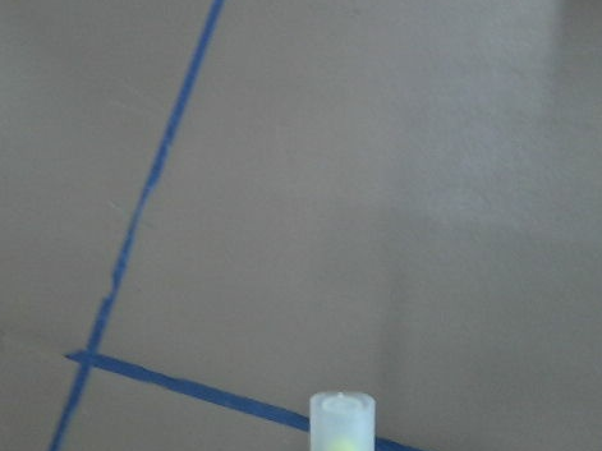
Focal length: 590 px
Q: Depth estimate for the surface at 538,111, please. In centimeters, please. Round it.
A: 43 cm
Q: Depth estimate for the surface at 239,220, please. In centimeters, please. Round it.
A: 45 cm
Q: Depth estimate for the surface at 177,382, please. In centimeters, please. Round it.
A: 41 cm
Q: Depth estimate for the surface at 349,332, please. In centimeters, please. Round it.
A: 40 cm
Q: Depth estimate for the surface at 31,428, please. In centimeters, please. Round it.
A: 42 cm
